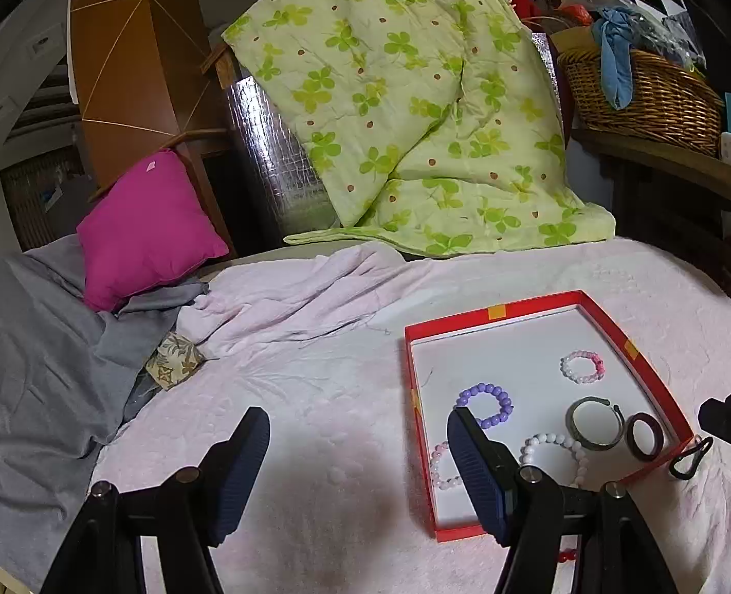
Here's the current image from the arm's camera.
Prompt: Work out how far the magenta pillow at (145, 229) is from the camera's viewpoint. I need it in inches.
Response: Roughly 23.1 inches.

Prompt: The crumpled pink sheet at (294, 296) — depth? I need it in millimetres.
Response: It's roughly 528 millimetres from the lens.

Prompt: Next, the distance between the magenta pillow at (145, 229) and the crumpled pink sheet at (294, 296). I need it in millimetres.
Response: About 417 millimetres.

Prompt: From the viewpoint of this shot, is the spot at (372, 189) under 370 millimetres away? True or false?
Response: False.

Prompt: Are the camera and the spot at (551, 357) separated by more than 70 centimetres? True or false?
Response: False.

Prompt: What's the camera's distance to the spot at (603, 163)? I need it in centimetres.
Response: Around 79.4 centimetres.

